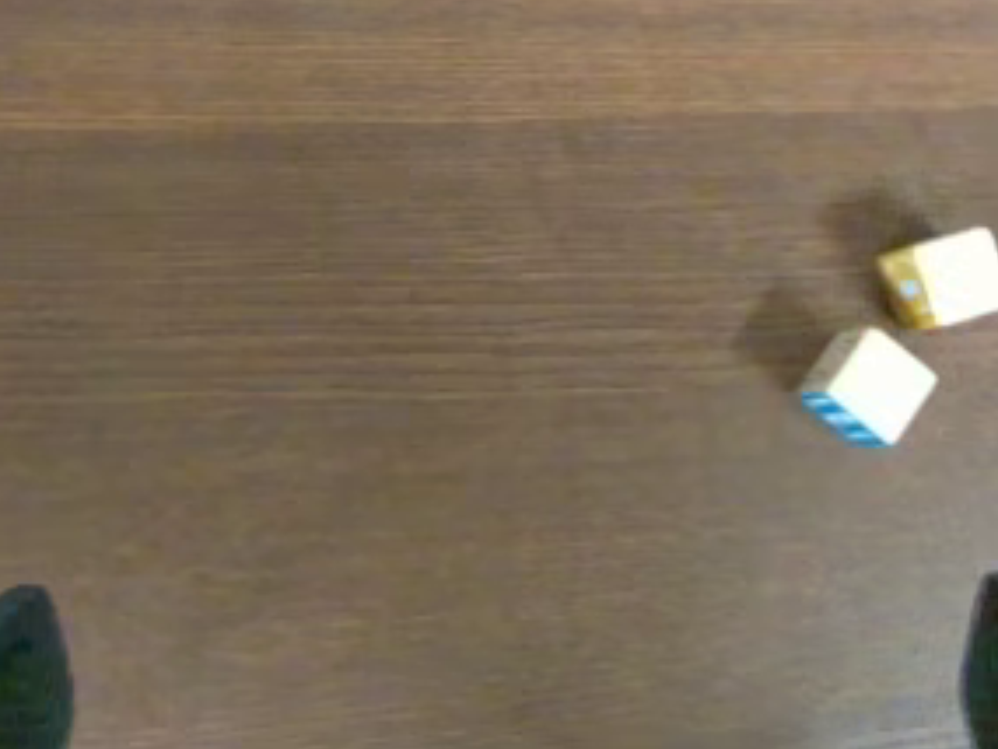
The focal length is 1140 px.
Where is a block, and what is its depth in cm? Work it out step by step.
Location: (866, 383)
Opposite edges: (823, 351), (908, 419)
Size in the image = √((908 - 823)² + (419 - 351)²) = 109 px
True size ≈ 3.7 cm
Depth = focal length × true size / size in the image = 1140 × 3.7 / 109 = 38.7 cm
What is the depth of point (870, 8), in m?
0.467
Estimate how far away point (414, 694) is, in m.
0.389
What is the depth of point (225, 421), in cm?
39.9
